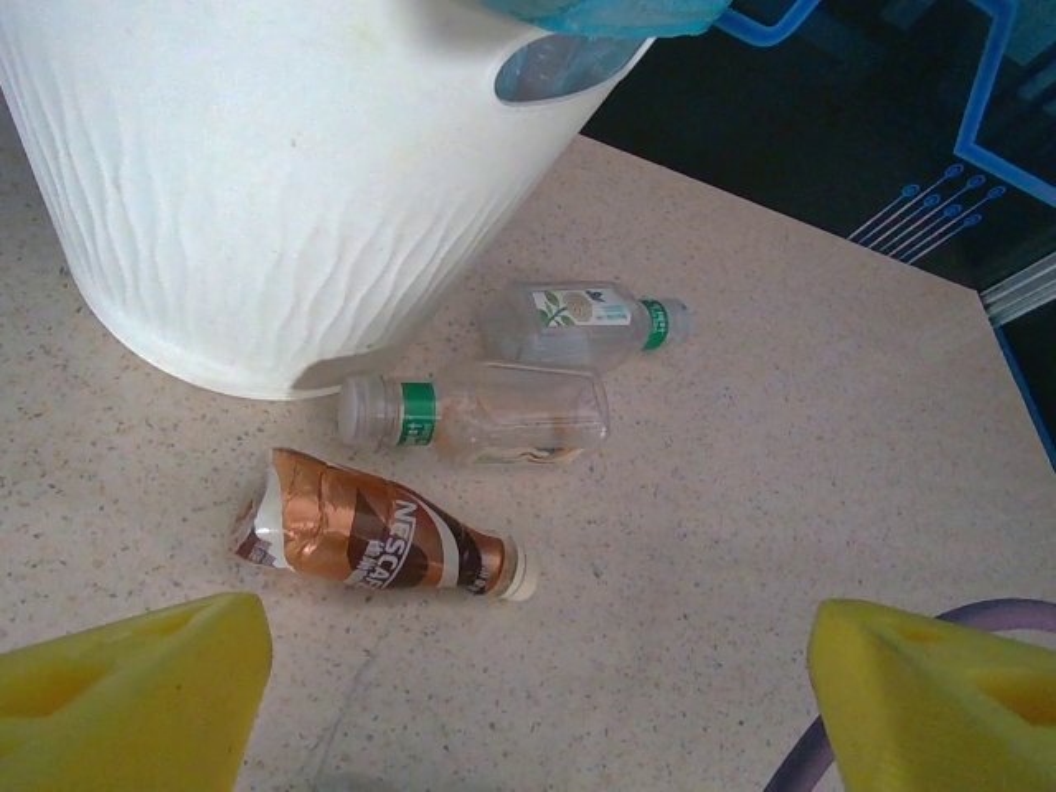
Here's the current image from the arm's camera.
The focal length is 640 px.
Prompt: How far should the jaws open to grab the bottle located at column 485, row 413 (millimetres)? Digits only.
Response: 60

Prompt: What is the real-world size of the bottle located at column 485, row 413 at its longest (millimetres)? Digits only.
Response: 162

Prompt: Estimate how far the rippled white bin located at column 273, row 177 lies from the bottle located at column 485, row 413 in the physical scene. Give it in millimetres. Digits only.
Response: 200

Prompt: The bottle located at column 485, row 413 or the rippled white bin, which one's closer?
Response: rippled white bin

